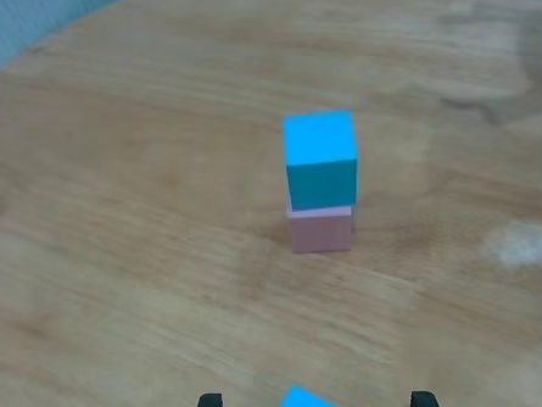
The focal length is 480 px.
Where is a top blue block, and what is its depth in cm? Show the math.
Position in the image: (314, 137)
Endpoints: (285, 141), (354, 135)
Size in the image = √((354 - 285)² + (141 - 135)²) = 69 px
Actual size ≈ 3.0 cm
Distance from the camera = focal length · actual size / size in the image = 480 · 3.0 / 69 = 20.9 cm
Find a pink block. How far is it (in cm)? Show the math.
Position in the image: (318, 230)
Endpoints: (290, 228), (352, 228)
Size in the image = 352 - 290 = 62 px
Actual size ≈ 3.0 cm
Distance from the camera = focal length · actual size / size in the image = 480 · 3.0 / 62 = 23.2 cm
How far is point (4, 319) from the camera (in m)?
0.245
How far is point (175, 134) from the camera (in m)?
0.303
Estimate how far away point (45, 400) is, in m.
0.220
